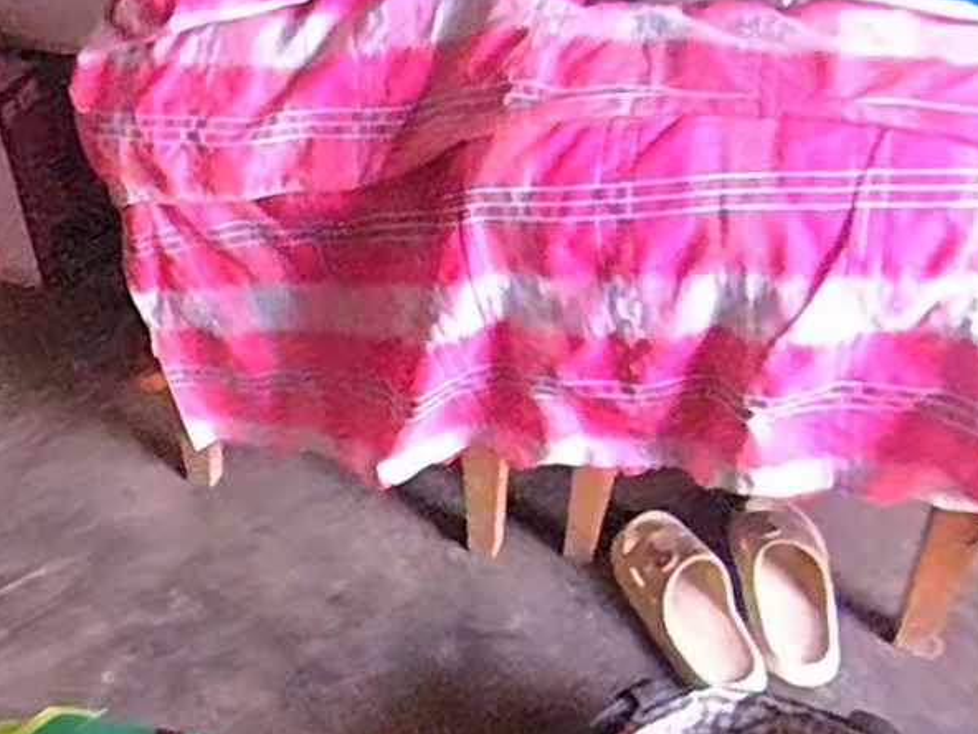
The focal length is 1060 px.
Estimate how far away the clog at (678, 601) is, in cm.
110.2
